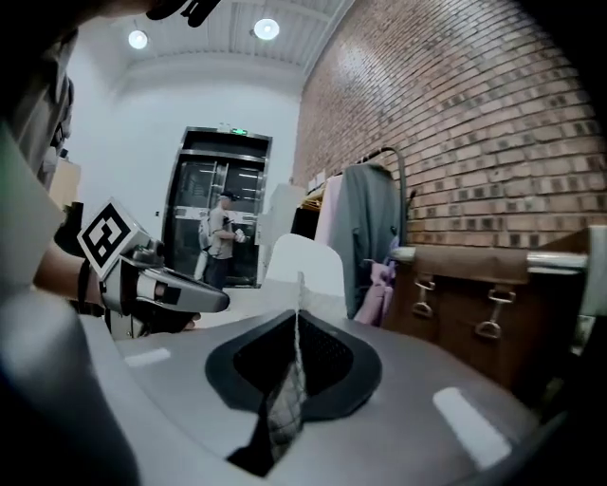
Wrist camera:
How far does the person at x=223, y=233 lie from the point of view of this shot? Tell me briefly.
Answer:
From the lens, the person at x=223, y=233 is about 170.7 centimetres away.
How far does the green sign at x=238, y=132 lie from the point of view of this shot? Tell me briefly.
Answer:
From the lens, the green sign at x=238, y=132 is about 241.9 centimetres away.
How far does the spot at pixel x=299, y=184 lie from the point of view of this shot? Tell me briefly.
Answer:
From the lens, the spot at pixel x=299, y=184 is about 240.2 centimetres away.
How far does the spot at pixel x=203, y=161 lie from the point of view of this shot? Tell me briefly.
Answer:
From the lens, the spot at pixel x=203, y=161 is about 237.2 centimetres away.
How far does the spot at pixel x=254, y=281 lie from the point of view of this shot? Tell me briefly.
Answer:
From the lens, the spot at pixel x=254, y=281 is about 277.1 centimetres away.
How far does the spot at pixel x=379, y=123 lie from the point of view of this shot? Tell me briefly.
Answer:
From the lens, the spot at pixel x=379, y=123 is about 79.1 centimetres away.
